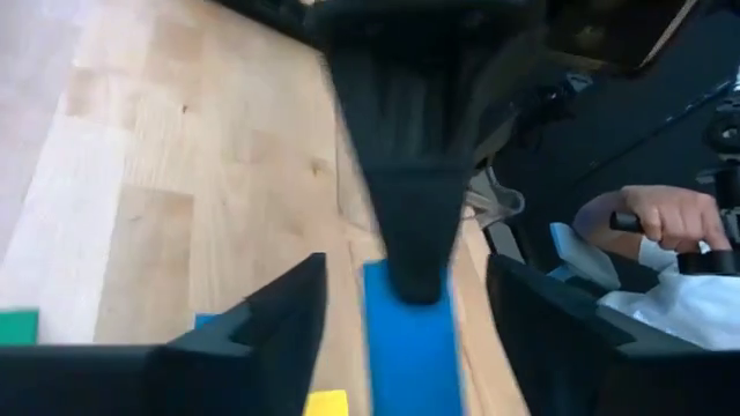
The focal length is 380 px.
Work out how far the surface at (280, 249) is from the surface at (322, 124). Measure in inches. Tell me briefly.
The 3D distance between the surface at (280, 249) and the surface at (322, 124) comes to 7.2 in.
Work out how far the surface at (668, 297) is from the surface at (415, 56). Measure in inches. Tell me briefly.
The 3D distance between the surface at (668, 297) and the surface at (415, 56) comes to 34.4 in.
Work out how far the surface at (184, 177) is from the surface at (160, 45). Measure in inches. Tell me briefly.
The 3D distance between the surface at (184, 177) and the surface at (160, 45) comes to 6.0 in.
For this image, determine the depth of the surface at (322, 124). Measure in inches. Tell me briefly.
The estimated depth of the surface at (322, 124) from the camera is 17.2 in.
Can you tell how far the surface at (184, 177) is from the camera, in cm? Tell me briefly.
From the lens, the surface at (184, 177) is about 29.4 cm away.
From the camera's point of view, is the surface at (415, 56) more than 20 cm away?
no
